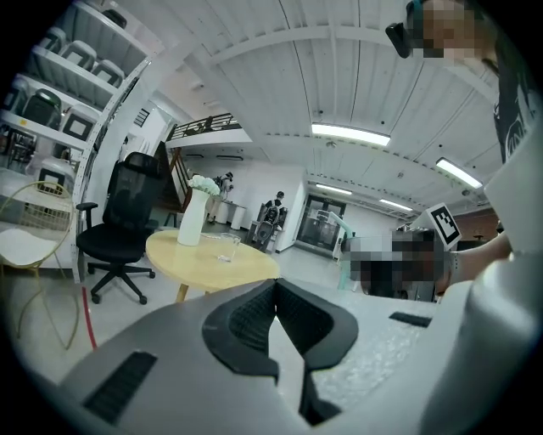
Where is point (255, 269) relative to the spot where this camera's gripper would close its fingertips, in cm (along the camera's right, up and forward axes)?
(-7.6, -16.6, 38.1)

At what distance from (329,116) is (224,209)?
12.387 feet

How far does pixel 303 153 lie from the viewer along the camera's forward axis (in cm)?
327.2

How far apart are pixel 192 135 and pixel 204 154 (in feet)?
3.16

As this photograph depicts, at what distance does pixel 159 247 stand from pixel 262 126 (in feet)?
10.45

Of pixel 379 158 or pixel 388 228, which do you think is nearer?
pixel 379 158

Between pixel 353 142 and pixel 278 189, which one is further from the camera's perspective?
pixel 278 189

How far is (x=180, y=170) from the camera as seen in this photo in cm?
410.1

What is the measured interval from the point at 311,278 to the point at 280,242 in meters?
1.45

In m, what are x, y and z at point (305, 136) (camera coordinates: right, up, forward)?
(0.751, 1.796, 2.599)

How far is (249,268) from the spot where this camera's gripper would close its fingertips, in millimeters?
416

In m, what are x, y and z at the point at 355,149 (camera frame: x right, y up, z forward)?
(1.827, 1.439, 2.352)

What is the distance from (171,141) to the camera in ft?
15.70

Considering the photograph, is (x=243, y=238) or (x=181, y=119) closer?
(x=243, y=238)

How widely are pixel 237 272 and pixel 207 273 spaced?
0.11 metres

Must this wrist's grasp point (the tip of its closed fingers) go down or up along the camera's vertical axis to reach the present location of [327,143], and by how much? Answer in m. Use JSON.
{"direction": "up", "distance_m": 1.411}

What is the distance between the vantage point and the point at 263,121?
2.46 metres

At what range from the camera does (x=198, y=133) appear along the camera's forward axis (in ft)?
13.98

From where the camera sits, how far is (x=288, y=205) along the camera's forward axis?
384.8 cm

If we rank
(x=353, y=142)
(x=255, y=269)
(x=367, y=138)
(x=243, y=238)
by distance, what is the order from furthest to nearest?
(x=243, y=238), (x=353, y=142), (x=367, y=138), (x=255, y=269)

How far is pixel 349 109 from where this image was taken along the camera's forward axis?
1.50m

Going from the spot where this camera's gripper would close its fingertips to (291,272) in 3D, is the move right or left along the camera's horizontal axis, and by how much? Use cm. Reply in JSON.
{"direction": "right", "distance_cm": 39.7}

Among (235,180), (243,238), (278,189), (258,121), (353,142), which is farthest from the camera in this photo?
(235,180)

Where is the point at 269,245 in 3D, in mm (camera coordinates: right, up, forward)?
(-98, -865, 3651)

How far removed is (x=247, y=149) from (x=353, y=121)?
3.26 meters

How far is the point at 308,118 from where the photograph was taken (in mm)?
2043

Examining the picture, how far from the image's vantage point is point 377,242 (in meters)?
0.14
